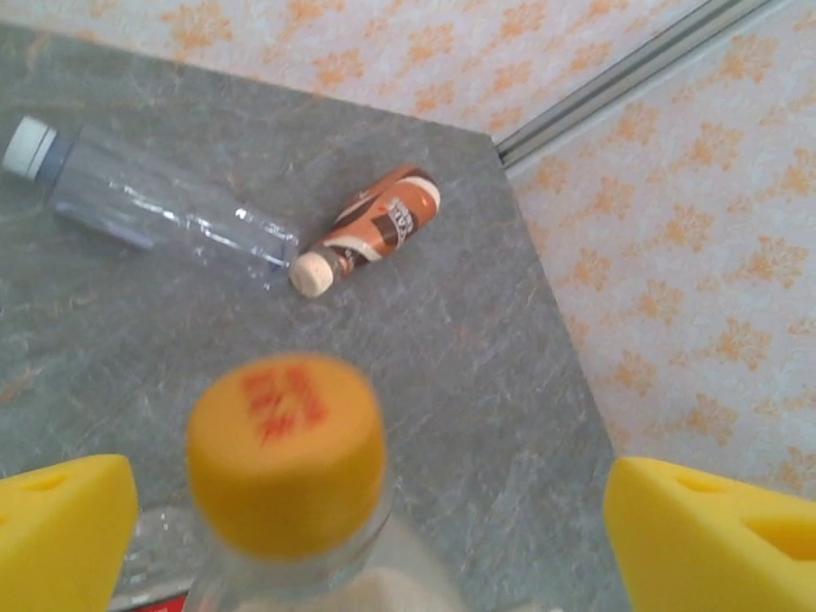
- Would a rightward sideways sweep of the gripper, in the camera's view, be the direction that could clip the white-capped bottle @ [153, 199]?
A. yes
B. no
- B.
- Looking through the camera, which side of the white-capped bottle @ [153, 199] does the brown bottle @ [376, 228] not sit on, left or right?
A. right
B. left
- B.
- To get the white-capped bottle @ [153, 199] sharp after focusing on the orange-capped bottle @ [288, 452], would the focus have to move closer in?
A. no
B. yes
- A.
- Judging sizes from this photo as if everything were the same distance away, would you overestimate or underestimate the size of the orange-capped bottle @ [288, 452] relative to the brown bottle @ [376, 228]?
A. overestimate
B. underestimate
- A.
